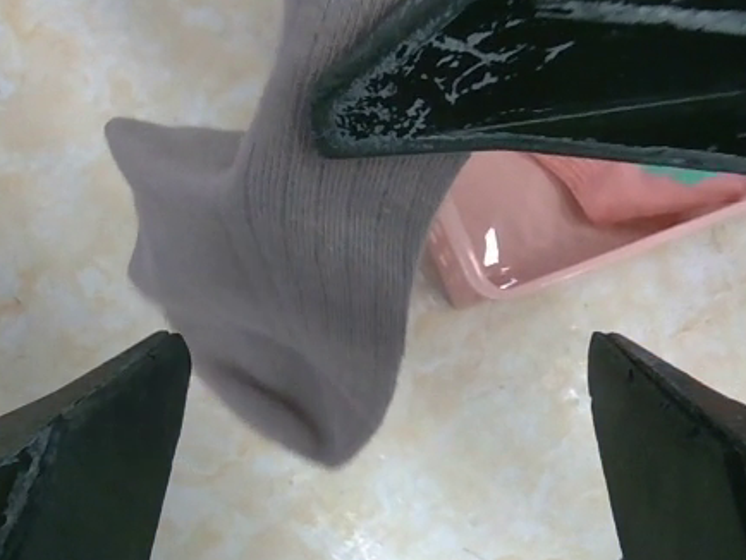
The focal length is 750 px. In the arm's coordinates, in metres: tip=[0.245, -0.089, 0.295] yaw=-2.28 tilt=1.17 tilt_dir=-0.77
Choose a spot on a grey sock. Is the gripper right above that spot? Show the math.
Grey sock: pixel (279, 243)
Spot straight below the gripper: (385, 356)
Error right in the picture ≈ -0.021 m
Error up in the picture ≈ 0.016 m
Picture right, in the arm's axes = (cos(yaw), sin(yaw)) = (cos(-2.28), sin(-2.28)) = (-0.651, -0.759)
Picture up, in the arm's axes = (-sin(yaw), cos(yaw)) = (0.759, -0.651)
Move = error right * picture right + error up * picture up = -0.021 * (-0.651, -0.759) + 0.016 * (0.759, -0.651) = (0.026, 0.006) m
Goal = tip + move = (0.245, -0.089) + (0.026, 0.006) = (0.271, -0.083) m
Distance to move = sqrt(0.026^2 + 0.006^2) = 0.027 m
Lined up (within 0.02 m)? 0.027 >= 0.02, so no
